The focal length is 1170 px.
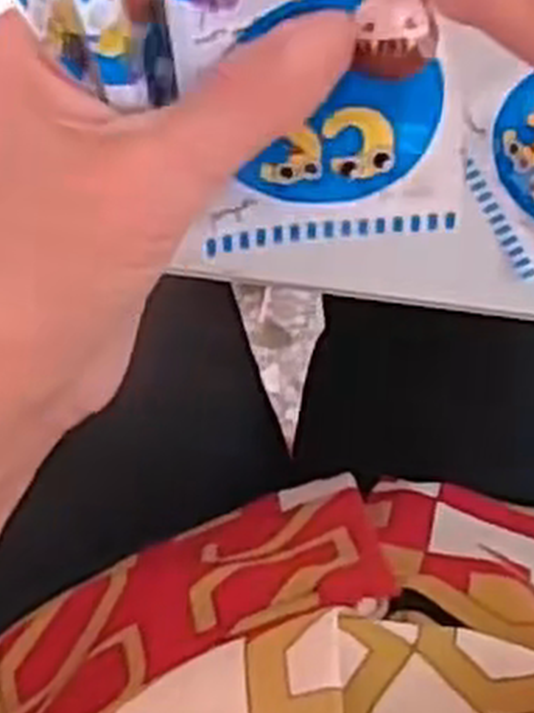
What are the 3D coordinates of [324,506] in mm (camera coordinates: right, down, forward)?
(22, 58, 458)

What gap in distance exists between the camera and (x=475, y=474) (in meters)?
0.555

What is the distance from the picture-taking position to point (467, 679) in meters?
0.327

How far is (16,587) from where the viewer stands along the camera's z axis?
59.0cm

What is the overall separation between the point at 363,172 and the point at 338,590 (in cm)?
15.8

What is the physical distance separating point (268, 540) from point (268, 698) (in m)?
0.162

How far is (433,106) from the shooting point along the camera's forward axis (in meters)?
0.277

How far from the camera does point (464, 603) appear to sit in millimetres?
380

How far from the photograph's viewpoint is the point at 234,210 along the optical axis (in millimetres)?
293

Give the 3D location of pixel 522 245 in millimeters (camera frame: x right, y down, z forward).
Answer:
(87, -38, 403)

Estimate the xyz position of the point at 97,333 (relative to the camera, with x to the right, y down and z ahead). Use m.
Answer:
(-0.039, -0.005, 0.266)

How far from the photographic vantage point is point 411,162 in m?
0.285

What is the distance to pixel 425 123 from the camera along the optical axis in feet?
0.917

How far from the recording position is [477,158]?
0.401m
